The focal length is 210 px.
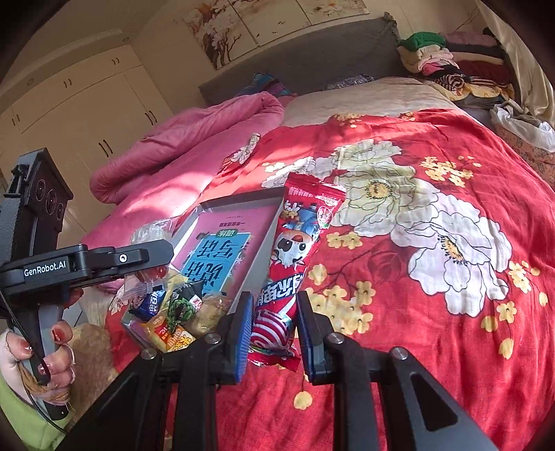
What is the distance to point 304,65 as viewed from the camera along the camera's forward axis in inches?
55.30

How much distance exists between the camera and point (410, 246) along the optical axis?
181mm

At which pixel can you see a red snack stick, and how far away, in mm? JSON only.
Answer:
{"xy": [294, 264], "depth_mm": 111}

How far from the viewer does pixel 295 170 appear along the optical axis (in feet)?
1.403

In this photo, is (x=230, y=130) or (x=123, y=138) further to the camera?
(x=123, y=138)

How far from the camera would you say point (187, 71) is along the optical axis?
1.850 metres

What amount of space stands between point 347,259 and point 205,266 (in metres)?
0.218

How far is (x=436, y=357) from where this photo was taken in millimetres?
113

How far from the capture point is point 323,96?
113.7 cm

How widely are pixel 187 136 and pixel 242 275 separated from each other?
0.730 m

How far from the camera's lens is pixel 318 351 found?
0.072m

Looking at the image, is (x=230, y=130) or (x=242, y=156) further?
(x=230, y=130)

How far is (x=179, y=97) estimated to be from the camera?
2.152 meters

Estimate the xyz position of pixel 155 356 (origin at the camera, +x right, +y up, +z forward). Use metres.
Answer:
(-0.046, -0.043, 0.064)

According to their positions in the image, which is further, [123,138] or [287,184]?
[123,138]

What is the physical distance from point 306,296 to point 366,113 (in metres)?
0.720

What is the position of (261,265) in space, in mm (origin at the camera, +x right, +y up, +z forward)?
(-17, -27, 255)

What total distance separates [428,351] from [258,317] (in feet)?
0.465
